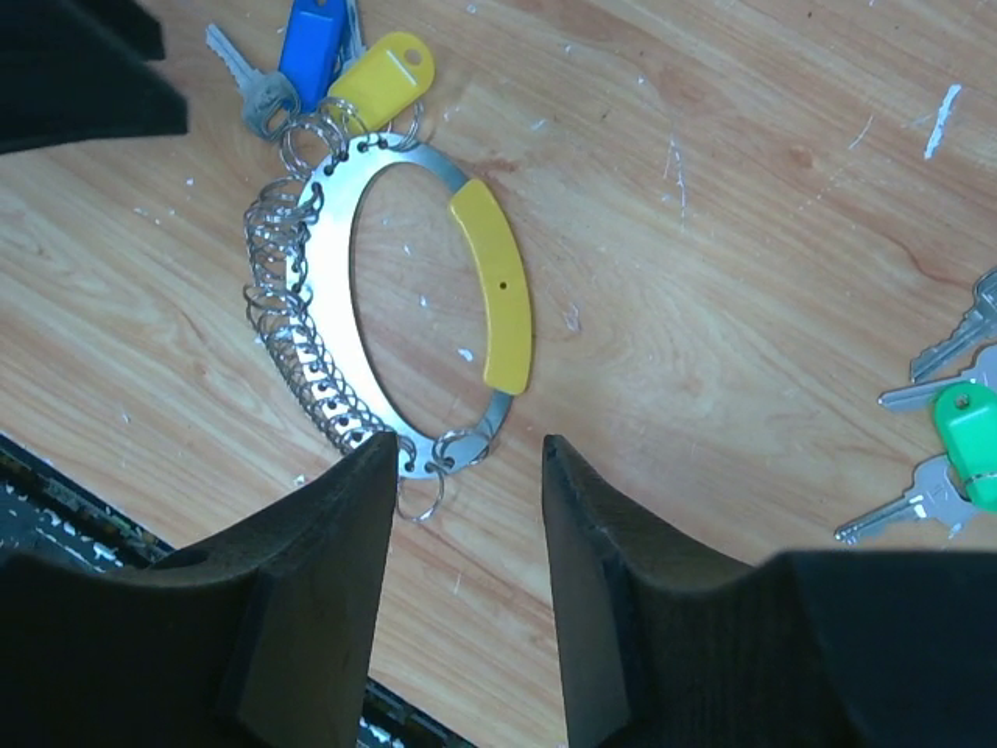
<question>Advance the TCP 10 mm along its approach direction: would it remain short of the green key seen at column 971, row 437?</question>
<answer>Yes</answer>
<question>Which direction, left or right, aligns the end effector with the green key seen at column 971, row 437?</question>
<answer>Right</answer>
